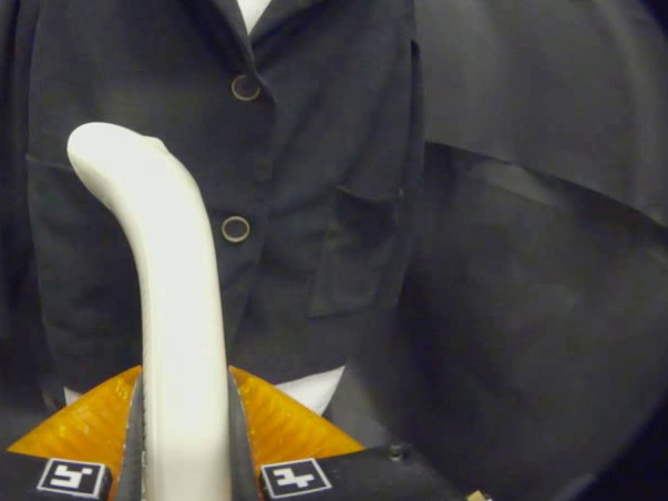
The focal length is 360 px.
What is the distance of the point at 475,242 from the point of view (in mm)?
573

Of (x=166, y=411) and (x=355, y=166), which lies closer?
(x=166, y=411)

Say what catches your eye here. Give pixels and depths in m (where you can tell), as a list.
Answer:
- garment steamer [167,288]
- dark jacket [140,78]: 0.175 m

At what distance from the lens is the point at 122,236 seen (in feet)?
0.68

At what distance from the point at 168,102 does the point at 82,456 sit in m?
0.22

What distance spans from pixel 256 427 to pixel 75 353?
0.22 metres

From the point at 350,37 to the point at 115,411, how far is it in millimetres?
327

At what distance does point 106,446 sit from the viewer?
0.227ft

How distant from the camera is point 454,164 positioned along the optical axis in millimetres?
575

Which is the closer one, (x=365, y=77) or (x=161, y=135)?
(x=161, y=135)

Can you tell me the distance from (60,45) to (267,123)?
0.16 meters

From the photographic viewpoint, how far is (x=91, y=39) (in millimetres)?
146

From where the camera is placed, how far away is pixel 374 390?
2.586ft

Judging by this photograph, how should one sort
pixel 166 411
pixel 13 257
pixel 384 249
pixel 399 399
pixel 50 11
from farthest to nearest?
pixel 399 399 → pixel 384 249 → pixel 13 257 → pixel 50 11 → pixel 166 411

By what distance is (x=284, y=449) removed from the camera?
0.284 feet

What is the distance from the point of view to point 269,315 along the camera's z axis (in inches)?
12.49

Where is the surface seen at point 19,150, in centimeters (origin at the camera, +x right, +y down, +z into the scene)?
(-21.1, -8.2, 16.6)

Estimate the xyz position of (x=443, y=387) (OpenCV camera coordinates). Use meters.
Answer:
(0.249, 0.305, 0.649)
